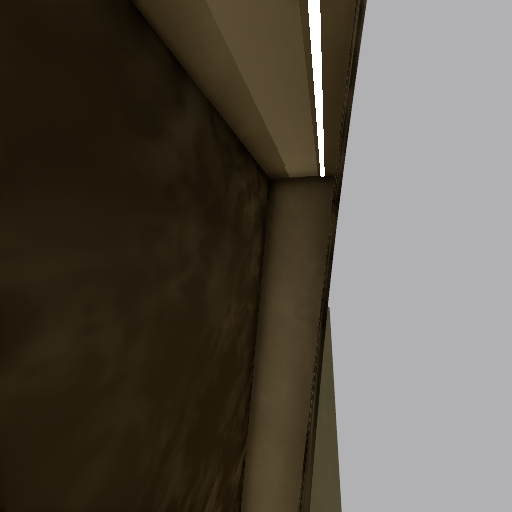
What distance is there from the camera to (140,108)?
0.315 feet

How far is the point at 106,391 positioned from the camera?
9.5 centimetres

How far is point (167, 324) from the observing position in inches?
5.05

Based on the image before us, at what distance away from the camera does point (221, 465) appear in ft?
0.783

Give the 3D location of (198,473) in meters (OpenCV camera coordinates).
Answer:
(-0.060, 0.226, 0.188)

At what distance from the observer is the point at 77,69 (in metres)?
0.072

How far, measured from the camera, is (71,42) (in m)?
0.070

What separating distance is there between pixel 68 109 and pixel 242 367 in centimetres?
30.8

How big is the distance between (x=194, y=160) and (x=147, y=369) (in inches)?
5.85

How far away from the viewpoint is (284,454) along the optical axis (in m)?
0.306

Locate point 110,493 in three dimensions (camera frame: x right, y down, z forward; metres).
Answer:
(-0.082, 0.135, 0.102)

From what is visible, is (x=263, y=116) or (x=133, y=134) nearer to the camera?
(x=133, y=134)

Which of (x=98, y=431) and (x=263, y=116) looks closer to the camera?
(x=98, y=431)

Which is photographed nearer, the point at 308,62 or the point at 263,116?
the point at 308,62

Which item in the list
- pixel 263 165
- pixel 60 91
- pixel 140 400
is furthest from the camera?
pixel 263 165

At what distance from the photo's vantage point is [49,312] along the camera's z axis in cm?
7.2

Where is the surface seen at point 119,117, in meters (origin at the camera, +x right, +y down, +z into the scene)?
(-0.066, -0.067, 0.087)

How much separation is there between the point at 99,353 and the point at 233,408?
0.792ft

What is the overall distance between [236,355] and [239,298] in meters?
0.081

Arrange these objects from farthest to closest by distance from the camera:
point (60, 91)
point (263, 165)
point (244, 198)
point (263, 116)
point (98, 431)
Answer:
point (263, 165)
point (244, 198)
point (263, 116)
point (98, 431)
point (60, 91)

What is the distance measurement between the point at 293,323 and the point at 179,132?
0.928ft

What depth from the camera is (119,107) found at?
0.087m
